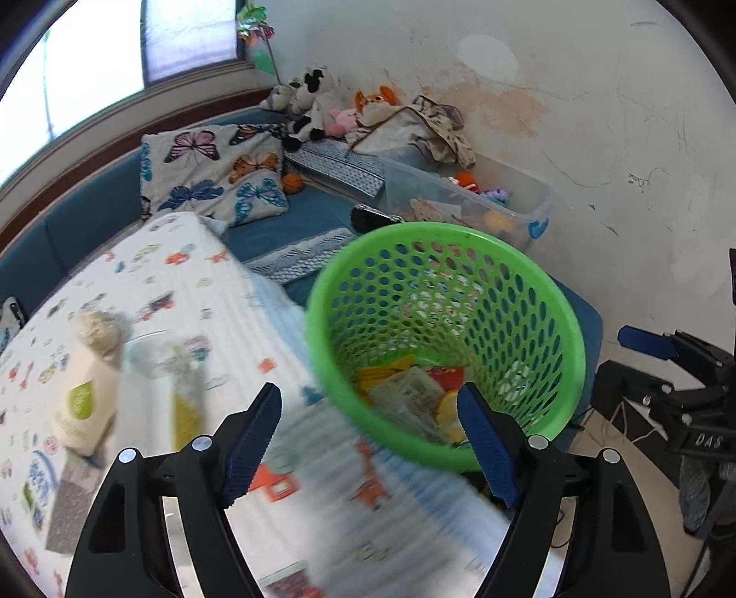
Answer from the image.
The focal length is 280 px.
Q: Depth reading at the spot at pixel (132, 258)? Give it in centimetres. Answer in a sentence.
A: The z-distance from the camera to the spot at pixel (132, 258) is 30 centimetres.
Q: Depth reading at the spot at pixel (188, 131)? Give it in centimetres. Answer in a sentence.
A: The z-distance from the camera to the spot at pixel (188, 131) is 72 centimetres.
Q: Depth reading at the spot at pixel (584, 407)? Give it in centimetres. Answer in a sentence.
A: The z-distance from the camera to the spot at pixel (584, 407) is 48 centimetres.
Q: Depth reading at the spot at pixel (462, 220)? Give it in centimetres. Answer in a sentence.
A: The z-distance from the camera to the spot at pixel (462, 220) is 61 centimetres.
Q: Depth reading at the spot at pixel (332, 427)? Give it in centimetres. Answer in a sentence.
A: The z-distance from the camera to the spot at pixel (332, 427) is 17 centimetres.
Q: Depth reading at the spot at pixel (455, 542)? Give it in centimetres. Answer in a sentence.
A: The z-distance from the camera to the spot at pixel (455, 542) is 12 centimetres.
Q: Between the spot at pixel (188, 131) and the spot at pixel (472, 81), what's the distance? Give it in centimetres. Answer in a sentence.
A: As the crow flies, the spot at pixel (188, 131) to the spot at pixel (472, 81) is 98 centimetres.
